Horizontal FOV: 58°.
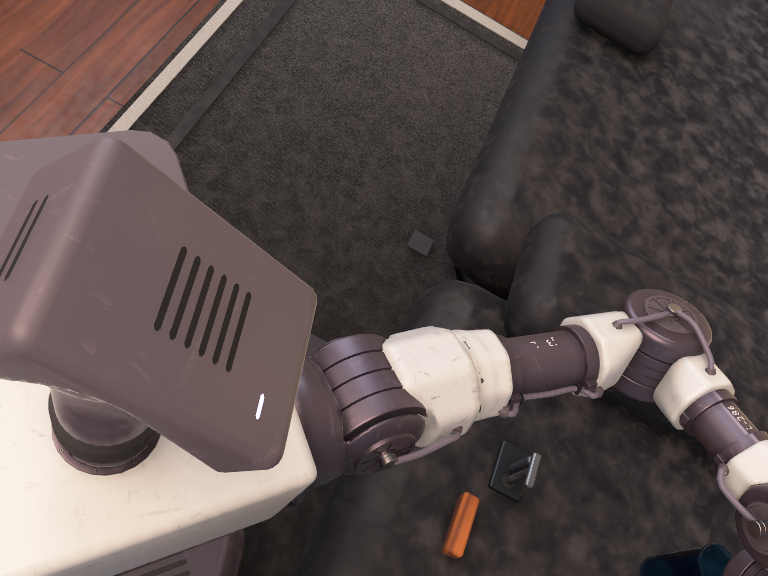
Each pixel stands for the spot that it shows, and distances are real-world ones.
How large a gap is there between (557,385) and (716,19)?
1.553 metres

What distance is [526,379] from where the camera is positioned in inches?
26.45

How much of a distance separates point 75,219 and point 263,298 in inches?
3.83

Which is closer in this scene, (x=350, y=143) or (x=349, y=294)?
(x=349, y=294)

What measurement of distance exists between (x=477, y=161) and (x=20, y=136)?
129.0 centimetres

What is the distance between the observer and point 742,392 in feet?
3.684

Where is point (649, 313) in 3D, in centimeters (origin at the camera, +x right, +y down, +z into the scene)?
(28.1, 2.7, 73.5)

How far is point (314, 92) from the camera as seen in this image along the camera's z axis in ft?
7.547

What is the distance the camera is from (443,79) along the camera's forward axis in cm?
253.6

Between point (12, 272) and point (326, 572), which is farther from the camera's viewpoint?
point (326, 572)

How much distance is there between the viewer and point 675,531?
1081 millimetres

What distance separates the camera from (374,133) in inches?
90.78

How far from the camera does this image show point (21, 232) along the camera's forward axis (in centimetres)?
27.4

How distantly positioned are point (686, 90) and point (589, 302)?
2.676 ft

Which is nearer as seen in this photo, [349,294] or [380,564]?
[380,564]

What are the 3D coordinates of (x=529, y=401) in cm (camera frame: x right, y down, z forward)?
(23.1, 18.0, 110.0)

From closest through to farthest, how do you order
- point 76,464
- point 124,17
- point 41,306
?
1. point 41,306
2. point 76,464
3. point 124,17

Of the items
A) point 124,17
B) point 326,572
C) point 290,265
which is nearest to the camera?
point 326,572

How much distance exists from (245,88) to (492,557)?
171.0 cm

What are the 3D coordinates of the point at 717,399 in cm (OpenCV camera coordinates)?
(32.9, 11.0, 68.4)

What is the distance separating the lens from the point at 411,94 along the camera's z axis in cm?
244.6

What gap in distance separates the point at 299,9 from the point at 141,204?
2.377 meters

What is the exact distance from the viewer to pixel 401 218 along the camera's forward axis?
7.160ft
